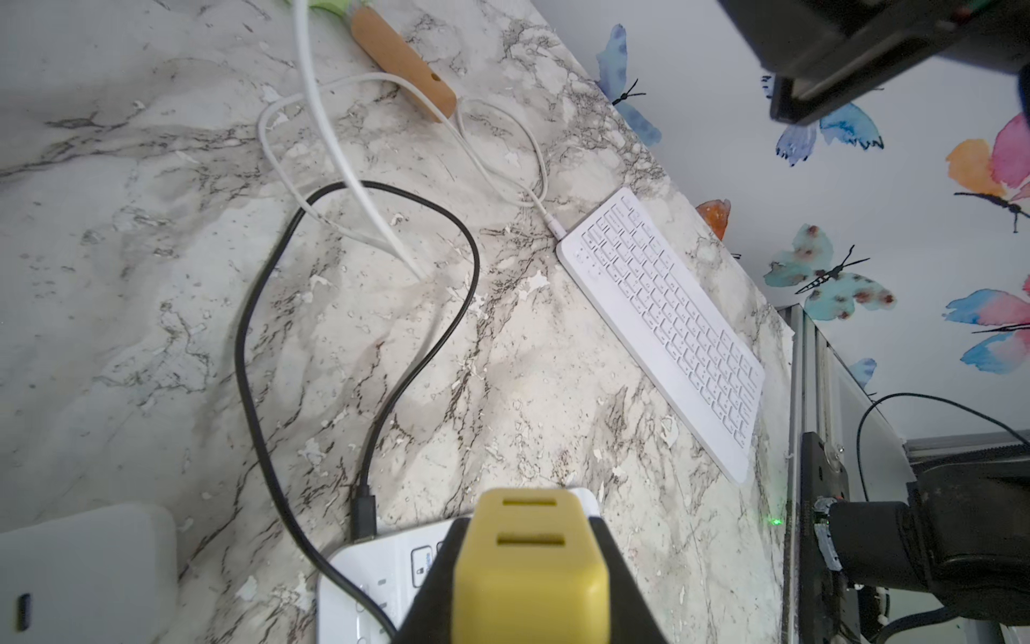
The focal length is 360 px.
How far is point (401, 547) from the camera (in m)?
0.165
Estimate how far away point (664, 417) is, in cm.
29.7
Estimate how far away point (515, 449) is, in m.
0.215
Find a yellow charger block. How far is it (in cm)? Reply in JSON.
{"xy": [545, 595], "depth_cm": 5.9}
